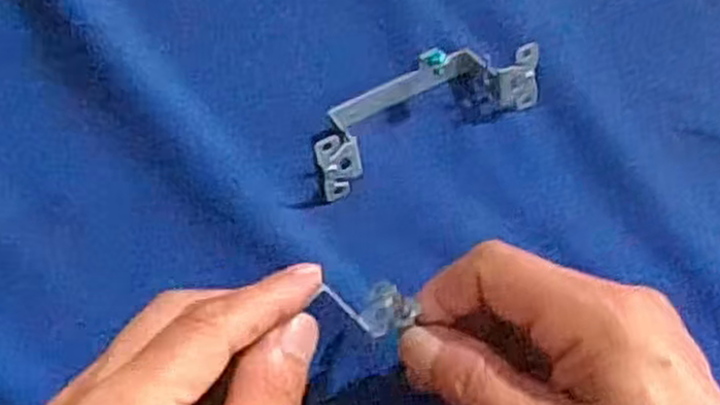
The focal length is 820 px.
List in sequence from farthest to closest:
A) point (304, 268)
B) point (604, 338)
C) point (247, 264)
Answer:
point (247, 264) → point (304, 268) → point (604, 338)

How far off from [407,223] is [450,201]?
0.022 m

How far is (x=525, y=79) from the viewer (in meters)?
0.357

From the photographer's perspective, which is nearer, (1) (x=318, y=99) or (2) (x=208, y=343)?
(2) (x=208, y=343)

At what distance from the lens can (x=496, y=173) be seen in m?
0.360

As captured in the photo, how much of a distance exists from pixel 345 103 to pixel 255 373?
5.58 inches

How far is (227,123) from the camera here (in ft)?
1.157

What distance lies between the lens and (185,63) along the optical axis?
1.181ft

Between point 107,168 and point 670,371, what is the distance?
0.233 metres

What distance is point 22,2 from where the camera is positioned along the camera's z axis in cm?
37.4

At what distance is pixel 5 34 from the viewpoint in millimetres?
370

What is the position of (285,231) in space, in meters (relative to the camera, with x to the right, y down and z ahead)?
(-0.031, 0.012, 0.339)

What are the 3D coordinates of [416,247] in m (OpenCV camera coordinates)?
(0.024, 0.019, 0.343)

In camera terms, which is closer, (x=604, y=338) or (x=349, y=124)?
(x=604, y=338)

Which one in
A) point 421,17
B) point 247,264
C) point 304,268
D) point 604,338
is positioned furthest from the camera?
point 421,17

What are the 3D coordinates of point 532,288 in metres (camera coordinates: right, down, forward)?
(0.053, 0.026, 0.255)

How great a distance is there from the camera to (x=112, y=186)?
34.2 cm

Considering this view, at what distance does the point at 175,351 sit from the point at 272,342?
0.120ft

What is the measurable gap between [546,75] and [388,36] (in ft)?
0.242

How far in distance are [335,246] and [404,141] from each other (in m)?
0.058

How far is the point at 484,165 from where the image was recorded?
361 millimetres

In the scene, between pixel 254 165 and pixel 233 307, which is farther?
pixel 254 165

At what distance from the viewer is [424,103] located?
0.366 meters
